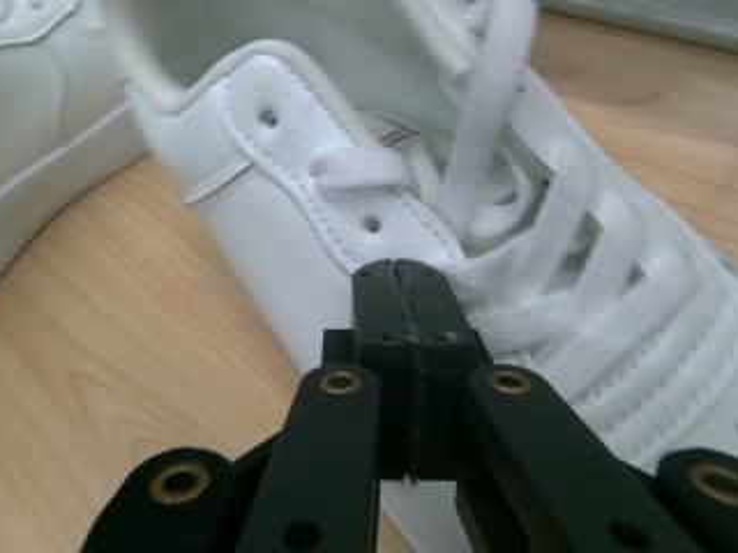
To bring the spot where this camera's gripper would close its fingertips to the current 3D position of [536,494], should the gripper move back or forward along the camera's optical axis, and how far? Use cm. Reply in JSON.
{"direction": "back", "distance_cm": 6.0}

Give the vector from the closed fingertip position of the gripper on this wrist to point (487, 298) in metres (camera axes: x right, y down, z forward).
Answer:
(0.025, -0.001, 0.017)

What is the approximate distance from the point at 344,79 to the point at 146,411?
0.468 ft

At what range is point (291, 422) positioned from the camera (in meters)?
0.063

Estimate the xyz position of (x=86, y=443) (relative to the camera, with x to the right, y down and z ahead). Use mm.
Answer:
(-109, 65, 189)

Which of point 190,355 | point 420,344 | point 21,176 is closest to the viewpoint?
point 420,344

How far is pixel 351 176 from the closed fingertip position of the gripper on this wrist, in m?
0.032

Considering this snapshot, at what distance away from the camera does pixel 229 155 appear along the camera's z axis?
0.441 feet

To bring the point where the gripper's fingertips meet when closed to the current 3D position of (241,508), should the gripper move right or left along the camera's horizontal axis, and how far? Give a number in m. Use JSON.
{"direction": "left", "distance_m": 0.021}

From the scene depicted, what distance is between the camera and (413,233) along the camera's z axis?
0.124m

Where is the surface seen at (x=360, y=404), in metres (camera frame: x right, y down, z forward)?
(-0.001, 0.017, 0.067)

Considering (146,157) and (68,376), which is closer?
(68,376)

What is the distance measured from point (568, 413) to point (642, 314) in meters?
0.064

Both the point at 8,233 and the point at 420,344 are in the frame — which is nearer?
the point at 420,344

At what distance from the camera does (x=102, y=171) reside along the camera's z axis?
24.3cm

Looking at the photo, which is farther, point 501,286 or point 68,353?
point 68,353

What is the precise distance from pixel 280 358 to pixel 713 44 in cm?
20.7

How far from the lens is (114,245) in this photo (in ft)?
0.754

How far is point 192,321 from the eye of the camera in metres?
0.202

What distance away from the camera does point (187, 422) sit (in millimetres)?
183

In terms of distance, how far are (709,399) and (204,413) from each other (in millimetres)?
155

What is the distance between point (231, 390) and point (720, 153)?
19.6 cm

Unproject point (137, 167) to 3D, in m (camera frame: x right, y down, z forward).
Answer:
(-0.117, -0.055, 0.249)

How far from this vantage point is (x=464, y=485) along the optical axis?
0.248 ft

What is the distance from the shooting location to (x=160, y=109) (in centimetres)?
14.6

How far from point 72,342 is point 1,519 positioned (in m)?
0.070

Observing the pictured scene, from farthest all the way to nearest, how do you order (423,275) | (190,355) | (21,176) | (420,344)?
(21,176)
(190,355)
(423,275)
(420,344)
